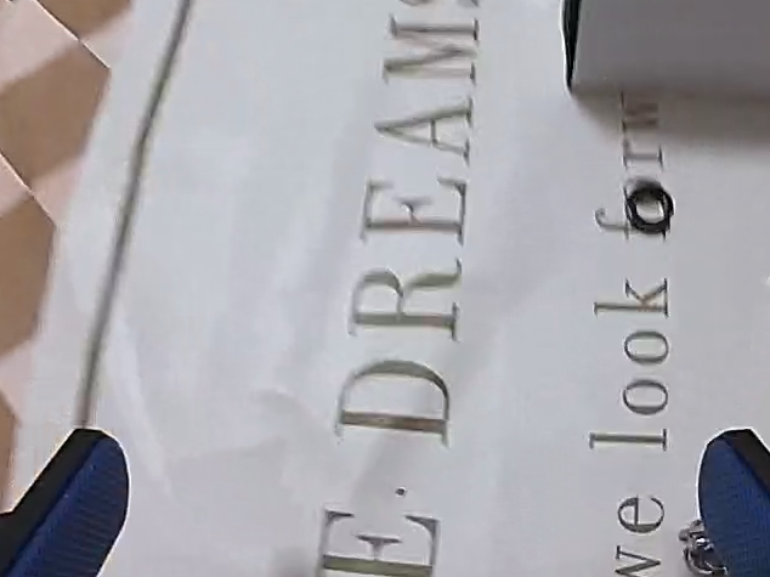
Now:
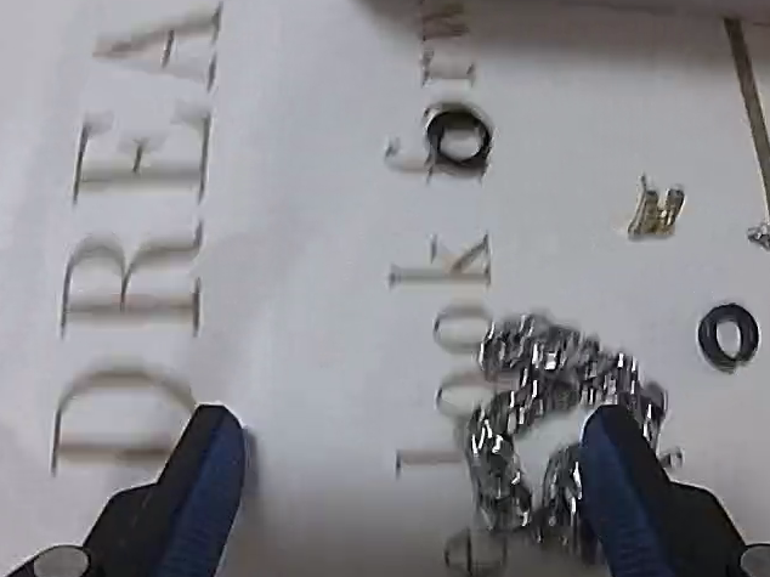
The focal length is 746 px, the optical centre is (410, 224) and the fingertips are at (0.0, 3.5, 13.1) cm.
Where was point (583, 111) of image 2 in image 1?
[742, 188]
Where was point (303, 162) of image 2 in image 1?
[535, 220]
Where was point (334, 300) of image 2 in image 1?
[554, 321]
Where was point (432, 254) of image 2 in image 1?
[626, 291]
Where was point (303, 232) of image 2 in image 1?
[533, 271]
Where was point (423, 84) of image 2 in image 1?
[624, 164]
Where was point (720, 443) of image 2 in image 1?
out of view
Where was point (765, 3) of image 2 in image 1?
out of view
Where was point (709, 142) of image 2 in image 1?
out of view
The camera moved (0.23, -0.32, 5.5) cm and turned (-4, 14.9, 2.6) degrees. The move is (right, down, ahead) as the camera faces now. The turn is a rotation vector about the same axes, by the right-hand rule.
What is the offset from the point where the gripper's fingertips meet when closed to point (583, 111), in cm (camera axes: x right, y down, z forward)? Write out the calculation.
In image 1: (742, 188)
Lens distortion: too large to triangulate
Estimated depth ≈ 15.9 cm
Right of the camera = (x - centre x) · depth / focal length = (583 - 410) · 15.9 / 746 = 3.7 cm
Down from the camera = (y - centre y) · depth / focal length = (111 - 224) · 15.9 / 746 = -2.4 cm
Offset = (right, down, depth) - fingertips = (3.7, -2.4, 15.9) - (0.0, 3.5, 13.1) = (3.7, -5.9, 2.8) cm
Would the fingertips close on that exact spot? no
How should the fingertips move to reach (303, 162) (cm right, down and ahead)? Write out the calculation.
In image 1: (535, 220)
Lens distortion: too large to triangulate
Estimated depth ≈ 14.7 cm
Right of the camera = (x - centre x) · depth / focal length = (303 - 410) · 14.7 / 746 = -2.1 cm
Down from the camera = (y - centre y) · depth / focal length = (162 - 224) · 14.7 / 746 = -1.2 cm
Offset = (right, down, depth) - fingertips = (-2.1, -1.2, 14.7) - (0.0, 3.5, 13.1) = (-2.1, -4.7, 1.6) cm
Would the fingertips close on that exact spot? no
